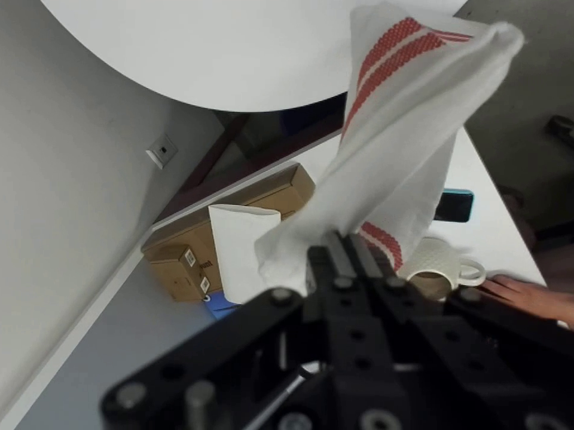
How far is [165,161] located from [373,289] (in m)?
1.187

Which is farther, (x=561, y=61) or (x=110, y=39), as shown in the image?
(x=561, y=61)

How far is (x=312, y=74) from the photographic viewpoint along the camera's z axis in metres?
0.769

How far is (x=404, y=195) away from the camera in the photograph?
0.168 m

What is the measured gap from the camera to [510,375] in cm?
8.9

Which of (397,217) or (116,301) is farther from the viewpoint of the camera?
(116,301)

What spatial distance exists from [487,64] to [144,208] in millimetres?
1056

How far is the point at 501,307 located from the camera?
0.398 feet

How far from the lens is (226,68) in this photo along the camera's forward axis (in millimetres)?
799

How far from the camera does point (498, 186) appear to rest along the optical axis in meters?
1.639

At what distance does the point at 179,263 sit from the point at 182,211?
14.8 cm

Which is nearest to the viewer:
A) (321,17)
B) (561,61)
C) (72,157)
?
(321,17)

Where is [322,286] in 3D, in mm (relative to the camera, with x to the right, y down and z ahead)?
(10, 22, 132)

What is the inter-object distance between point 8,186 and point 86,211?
168 millimetres

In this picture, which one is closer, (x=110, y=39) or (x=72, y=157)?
(x=110, y=39)

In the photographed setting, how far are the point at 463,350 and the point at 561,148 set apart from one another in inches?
66.67

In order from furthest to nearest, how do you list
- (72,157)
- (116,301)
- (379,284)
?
1. (72,157)
2. (116,301)
3. (379,284)

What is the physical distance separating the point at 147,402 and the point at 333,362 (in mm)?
38

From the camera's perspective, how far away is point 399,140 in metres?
0.160

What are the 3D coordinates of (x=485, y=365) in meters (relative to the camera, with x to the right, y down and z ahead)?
(0.040, 0.031, 0.092)

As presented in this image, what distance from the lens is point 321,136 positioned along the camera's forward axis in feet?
2.851

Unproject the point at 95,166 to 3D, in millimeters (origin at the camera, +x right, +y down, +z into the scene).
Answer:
(-466, -117, 1042)

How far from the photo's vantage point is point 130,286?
37.36 inches
